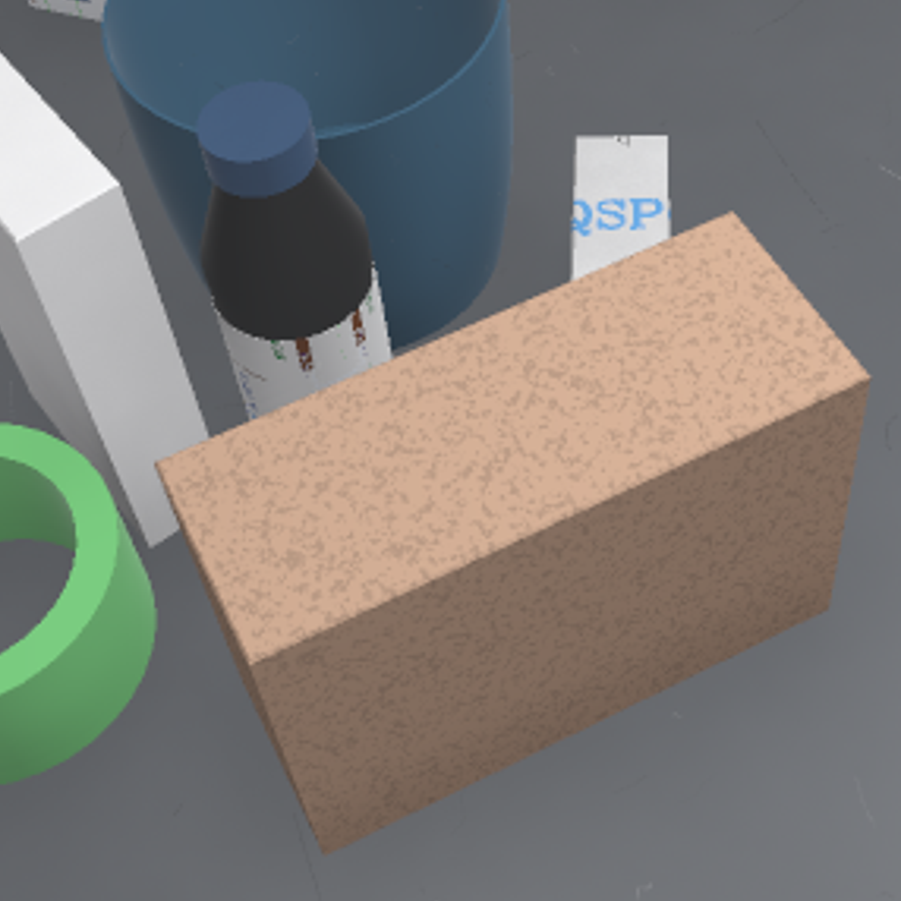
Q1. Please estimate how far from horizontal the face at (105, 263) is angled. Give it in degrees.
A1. 90

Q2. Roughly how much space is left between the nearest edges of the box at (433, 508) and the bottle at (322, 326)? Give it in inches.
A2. 1.5

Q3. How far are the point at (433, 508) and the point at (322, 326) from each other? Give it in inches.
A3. 3.5

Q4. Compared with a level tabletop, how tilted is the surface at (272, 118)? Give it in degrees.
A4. 0

